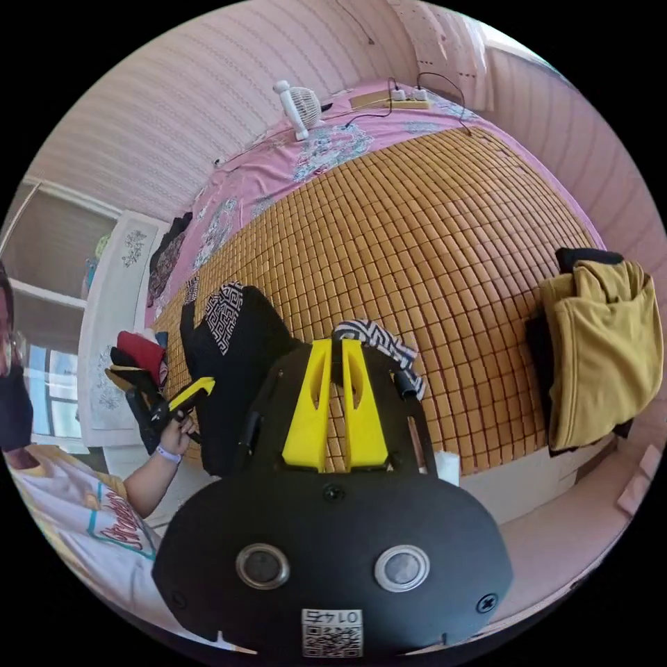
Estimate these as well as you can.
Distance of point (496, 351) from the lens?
252mm

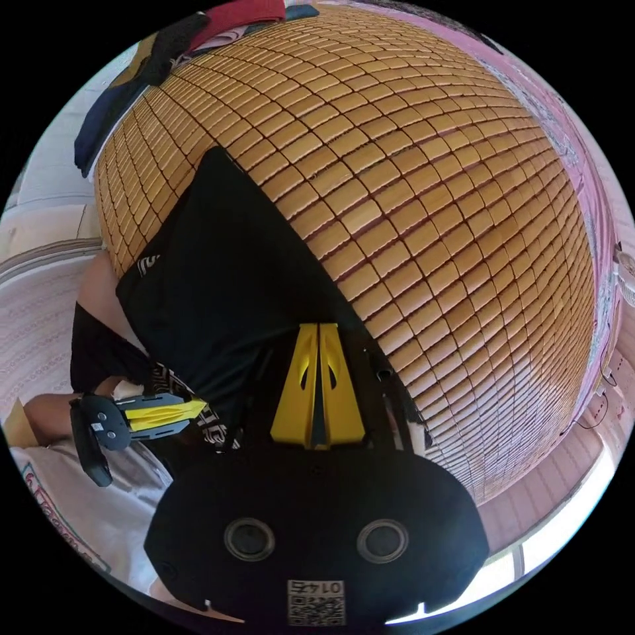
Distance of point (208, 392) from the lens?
201mm

